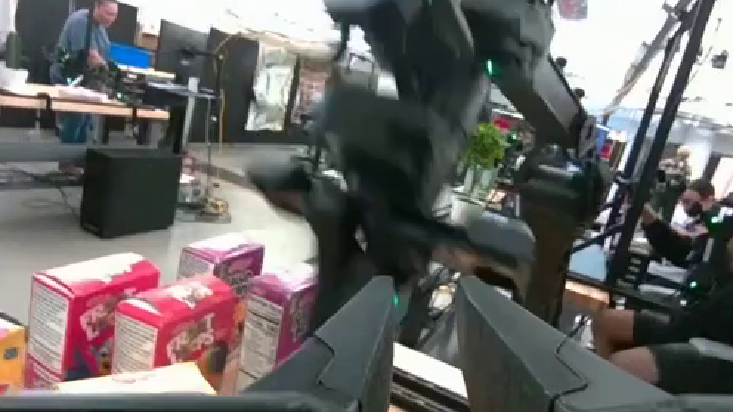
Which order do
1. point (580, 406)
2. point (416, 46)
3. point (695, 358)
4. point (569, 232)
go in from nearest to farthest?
point (580, 406) < point (416, 46) < point (569, 232) < point (695, 358)

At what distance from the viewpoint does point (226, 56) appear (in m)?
4.869

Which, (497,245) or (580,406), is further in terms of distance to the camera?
(497,245)

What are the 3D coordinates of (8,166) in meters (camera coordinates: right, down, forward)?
(-2.444, -0.271, 3.355)

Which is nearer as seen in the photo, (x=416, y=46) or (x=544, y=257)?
(x=416, y=46)

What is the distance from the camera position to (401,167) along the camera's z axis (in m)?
0.257

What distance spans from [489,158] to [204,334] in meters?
1.764

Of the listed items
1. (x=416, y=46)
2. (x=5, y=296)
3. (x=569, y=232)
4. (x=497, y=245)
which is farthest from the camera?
(x=5, y=296)

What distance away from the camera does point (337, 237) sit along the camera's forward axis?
276mm

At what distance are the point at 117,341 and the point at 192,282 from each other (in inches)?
2.51

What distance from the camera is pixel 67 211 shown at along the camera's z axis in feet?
11.438

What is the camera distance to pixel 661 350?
177.0 cm

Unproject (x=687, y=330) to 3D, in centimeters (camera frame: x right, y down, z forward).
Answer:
(126.6, 48.9, 180.3)

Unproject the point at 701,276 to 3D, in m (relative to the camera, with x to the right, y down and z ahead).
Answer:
(1.298, 0.275, 1.778)

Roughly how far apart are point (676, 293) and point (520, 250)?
6.444 ft

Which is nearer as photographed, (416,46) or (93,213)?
(416,46)

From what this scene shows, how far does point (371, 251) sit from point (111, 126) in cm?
406.9

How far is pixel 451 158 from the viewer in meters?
0.291

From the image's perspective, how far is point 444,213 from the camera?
27.7 centimetres

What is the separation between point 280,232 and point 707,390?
3.121 metres

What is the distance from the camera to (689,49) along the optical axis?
4.885 feet

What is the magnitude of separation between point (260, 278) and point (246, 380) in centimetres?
9.0

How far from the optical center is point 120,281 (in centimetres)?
35.1
